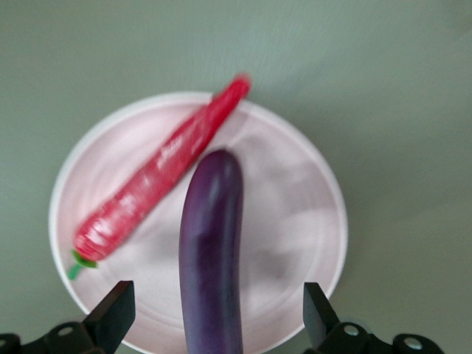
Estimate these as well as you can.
Please estimate how far the plate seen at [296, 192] lies ahead of the gripper tips along its pointing axis. No need to be exact. Spell it out.
four centimetres

How far apart are the fingertips and the chili? No need to be exact. Spell it out.
eight centimetres

how much left or right till im lined up with the plate
No need to be exact. Spell it out.
right: five centimetres

Would the tool's pointing direction hit within 3 centimetres of the eggplant?
yes

What's the z-distance of the eggplant from the camera? No need to be exact. Spell it out.
seventeen centimetres

